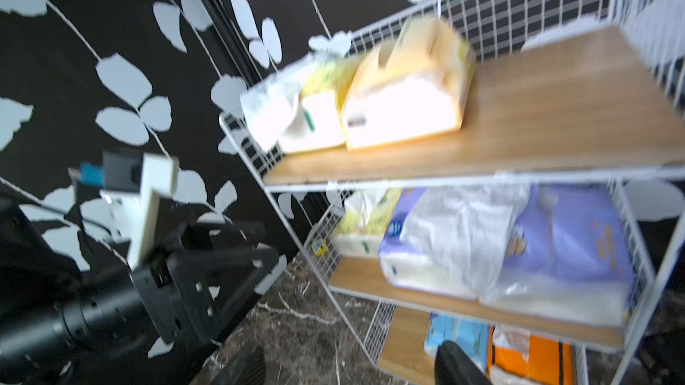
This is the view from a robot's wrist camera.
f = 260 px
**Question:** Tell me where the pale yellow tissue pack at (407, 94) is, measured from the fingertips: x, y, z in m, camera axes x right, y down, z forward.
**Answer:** (0.042, -0.122, 0.085)

